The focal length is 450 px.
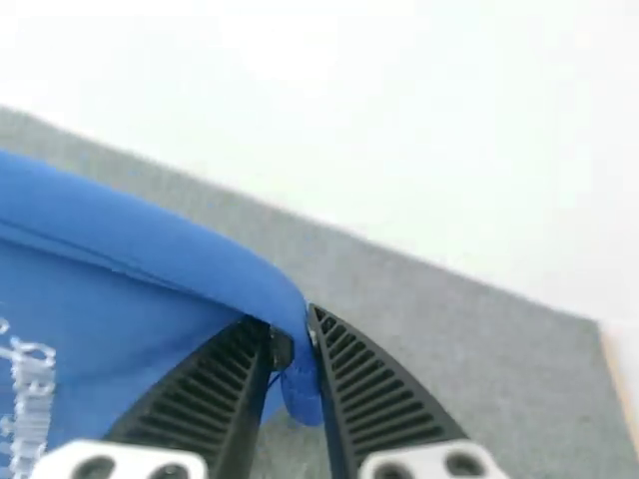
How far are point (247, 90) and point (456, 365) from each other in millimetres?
392

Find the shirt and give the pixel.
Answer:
[120, 298]

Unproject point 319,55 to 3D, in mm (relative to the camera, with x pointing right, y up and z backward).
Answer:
(-11, 195, -476)

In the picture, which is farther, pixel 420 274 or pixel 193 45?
pixel 420 274

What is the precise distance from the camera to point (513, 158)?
1.699 feet

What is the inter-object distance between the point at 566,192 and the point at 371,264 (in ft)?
0.81

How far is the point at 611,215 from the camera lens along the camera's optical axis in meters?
0.55

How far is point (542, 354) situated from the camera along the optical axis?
574 mm

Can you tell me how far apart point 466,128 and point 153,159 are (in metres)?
0.38

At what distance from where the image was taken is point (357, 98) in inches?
19.75

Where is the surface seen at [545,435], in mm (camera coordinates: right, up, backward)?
(238, -216, -499)

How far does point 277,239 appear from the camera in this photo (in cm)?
55.2

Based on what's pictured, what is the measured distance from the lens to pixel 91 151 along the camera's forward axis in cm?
54.2

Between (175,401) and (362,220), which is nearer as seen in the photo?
(175,401)

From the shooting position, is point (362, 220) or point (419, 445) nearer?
point (419, 445)

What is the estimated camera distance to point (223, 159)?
1.844ft

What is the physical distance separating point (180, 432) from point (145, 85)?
0.50 metres

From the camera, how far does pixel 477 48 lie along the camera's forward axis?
17.85 inches
